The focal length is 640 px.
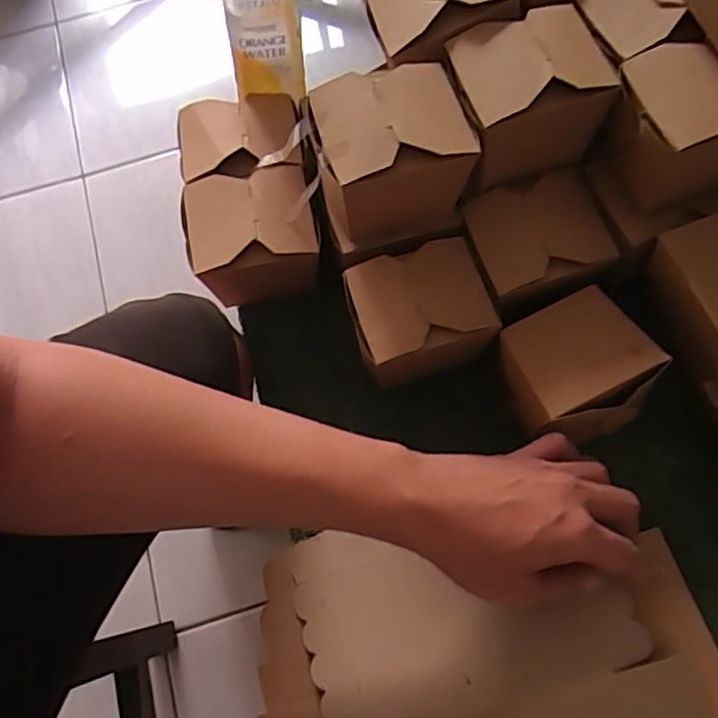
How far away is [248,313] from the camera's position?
583 mm

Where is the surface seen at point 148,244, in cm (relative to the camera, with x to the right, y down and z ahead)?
(-37.6, -20.4, 115.1)

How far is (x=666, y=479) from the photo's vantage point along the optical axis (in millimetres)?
495

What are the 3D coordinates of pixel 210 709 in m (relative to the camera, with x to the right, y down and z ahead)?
(-0.202, 0.475, 0.868)

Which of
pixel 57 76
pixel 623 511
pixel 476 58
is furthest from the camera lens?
pixel 57 76

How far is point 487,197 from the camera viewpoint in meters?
0.489

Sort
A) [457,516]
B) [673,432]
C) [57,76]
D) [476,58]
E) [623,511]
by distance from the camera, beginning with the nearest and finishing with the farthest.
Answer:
[457,516] < [623,511] < [476,58] < [673,432] < [57,76]

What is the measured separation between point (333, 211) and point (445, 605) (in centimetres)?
29.2

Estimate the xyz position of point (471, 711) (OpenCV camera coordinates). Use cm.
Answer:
(7.5, 23.4, 42.1)

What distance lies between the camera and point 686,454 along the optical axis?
1.646ft

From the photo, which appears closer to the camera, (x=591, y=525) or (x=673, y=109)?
(x=591, y=525)

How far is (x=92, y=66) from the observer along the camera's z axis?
1.445 metres

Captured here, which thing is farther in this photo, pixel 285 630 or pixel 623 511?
pixel 285 630

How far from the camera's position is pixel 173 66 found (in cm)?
165.5

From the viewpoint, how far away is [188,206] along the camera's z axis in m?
0.511

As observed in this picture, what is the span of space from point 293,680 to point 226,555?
1.603 feet

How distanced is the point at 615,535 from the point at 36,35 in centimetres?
154.6

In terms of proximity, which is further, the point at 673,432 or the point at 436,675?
the point at 673,432

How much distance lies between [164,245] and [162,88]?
77.2cm

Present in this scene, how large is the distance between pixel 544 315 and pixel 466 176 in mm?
121

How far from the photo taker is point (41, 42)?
140.8cm

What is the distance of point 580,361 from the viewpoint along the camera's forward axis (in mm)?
452

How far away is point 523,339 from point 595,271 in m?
0.076
